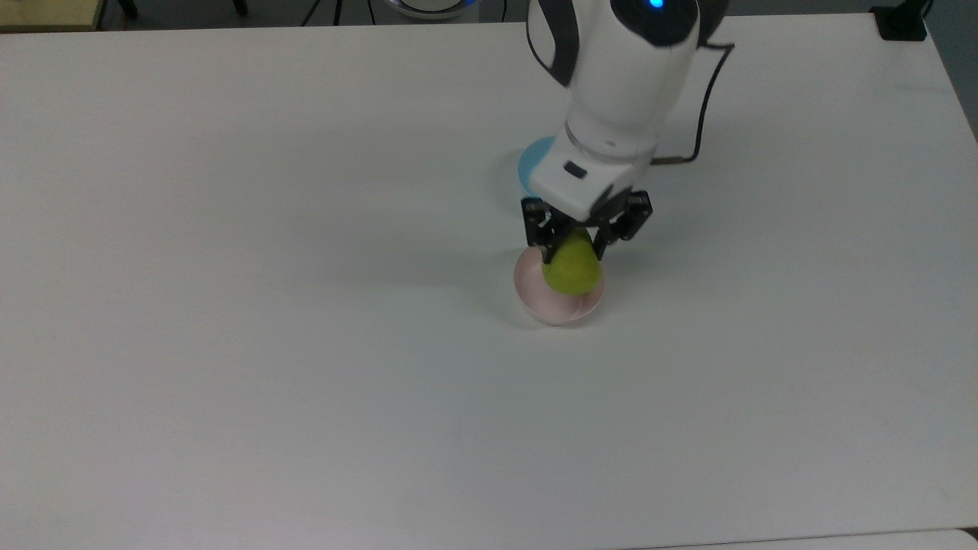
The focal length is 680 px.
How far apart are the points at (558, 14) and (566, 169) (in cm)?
12.9
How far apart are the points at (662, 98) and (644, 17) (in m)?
0.07
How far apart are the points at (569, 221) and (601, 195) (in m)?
0.12
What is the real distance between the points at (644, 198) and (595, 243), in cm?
9.3
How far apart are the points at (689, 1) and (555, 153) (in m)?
0.17
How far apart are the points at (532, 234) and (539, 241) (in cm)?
1.6
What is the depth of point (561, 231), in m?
0.73
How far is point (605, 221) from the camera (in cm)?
71.6
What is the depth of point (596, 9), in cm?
51.2
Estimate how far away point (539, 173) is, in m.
0.60
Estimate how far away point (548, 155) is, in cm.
60.8
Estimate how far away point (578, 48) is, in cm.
55.2
